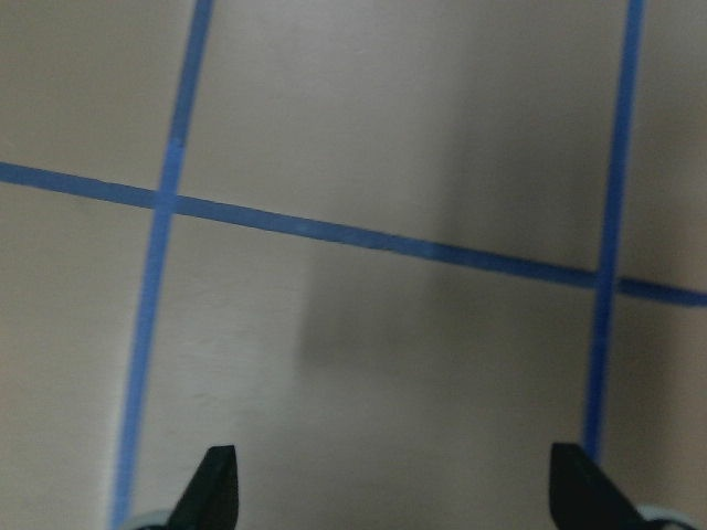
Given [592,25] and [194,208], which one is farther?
[592,25]

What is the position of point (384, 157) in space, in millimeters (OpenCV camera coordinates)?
(16, -60, 280)

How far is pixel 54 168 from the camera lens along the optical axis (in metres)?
0.269

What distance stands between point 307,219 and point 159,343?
0.101 m

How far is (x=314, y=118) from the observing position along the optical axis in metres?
0.279

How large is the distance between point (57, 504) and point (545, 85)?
34.2 cm

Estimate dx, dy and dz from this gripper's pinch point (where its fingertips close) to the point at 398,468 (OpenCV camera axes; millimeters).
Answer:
(10, 48, 108)

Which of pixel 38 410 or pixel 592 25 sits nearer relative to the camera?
pixel 38 410

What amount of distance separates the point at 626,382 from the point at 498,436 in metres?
0.077

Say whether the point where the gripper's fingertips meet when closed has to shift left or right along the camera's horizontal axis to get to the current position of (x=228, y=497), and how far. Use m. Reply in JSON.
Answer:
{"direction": "left", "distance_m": 0.046}

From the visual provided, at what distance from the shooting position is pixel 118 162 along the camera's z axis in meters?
0.271

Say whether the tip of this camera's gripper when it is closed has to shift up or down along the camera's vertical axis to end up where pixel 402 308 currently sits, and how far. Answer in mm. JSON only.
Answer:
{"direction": "up", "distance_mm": 35}

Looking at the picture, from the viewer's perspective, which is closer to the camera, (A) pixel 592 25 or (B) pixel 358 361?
(B) pixel 358 361

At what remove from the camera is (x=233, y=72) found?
0.278m

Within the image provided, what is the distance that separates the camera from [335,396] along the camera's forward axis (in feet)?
0.883

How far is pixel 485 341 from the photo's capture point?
0.276 m

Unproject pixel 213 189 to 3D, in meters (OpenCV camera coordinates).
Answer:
(-0.076, -0.041, 0.273)

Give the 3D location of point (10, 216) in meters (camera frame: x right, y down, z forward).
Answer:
(-0.180, -0.026, 0.266)

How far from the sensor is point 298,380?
26.9 cm

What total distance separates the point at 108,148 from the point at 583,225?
261 millimetres

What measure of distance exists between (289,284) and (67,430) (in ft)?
0.442

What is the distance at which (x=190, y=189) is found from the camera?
272 millimetres

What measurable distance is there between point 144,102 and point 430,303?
7.37 inches

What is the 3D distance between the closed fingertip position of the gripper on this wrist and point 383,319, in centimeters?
11.7

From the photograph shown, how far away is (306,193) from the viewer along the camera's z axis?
0.276 m
